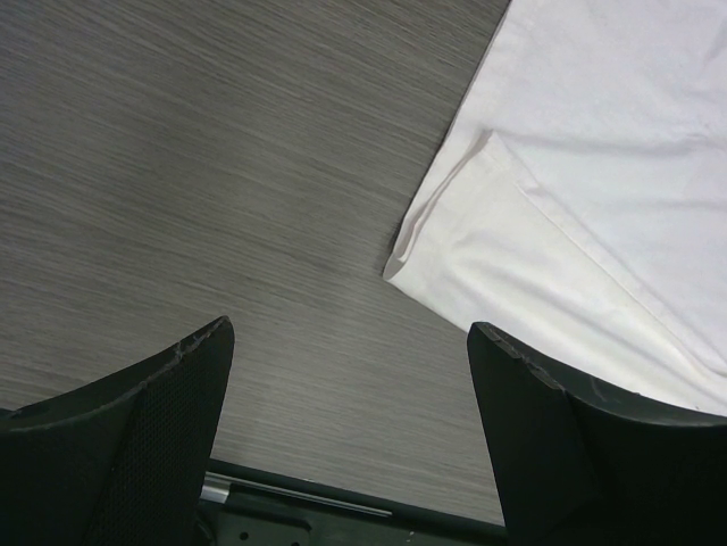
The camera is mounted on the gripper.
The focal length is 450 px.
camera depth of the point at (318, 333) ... 0.334 meters
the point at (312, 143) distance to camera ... 0.319 meters
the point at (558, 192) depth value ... 0.365 meters
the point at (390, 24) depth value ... 0.323 meters
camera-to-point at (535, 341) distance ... 0.374 meters
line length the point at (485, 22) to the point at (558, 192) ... 0.145 meters
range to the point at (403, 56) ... 0.327 meters
